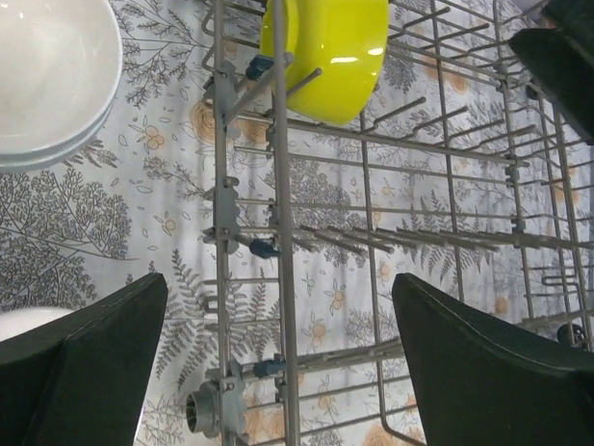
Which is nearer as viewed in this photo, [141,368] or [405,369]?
[141,368]

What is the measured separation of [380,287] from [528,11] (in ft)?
1.52

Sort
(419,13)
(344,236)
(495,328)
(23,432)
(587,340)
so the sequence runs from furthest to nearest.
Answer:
(587,340) > (419,13) > (344,236) > (495,328) > (23,432)

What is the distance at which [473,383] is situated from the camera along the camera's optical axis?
8.9 centimetres

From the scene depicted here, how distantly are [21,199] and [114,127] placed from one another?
0.08 m

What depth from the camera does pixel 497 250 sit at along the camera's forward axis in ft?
1.57

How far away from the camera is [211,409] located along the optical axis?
0.887 feet

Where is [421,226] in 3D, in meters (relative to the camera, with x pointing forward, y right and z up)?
(0.442, 0.131, -0.004)

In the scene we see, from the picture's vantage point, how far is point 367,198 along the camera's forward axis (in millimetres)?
402

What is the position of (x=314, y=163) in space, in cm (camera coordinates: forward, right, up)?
(38.1, 1.6, 5.5)

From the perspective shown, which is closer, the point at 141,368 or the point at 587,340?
the point at 141,368

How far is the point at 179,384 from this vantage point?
0.978 ft

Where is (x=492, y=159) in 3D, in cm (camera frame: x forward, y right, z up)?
(50.5, 23.7, 7.7)

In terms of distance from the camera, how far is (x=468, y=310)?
105 mm

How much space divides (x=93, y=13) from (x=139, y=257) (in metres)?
0.16

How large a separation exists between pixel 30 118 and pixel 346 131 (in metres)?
0.27

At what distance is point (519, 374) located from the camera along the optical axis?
72 mm

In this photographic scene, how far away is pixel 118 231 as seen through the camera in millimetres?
290

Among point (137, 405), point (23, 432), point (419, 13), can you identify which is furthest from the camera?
point (419, 13)

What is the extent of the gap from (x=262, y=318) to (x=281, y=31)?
0.736 feet

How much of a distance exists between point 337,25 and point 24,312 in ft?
0.77

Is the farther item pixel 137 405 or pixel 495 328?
pixel 137 405

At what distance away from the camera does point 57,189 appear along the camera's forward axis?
0.898ft
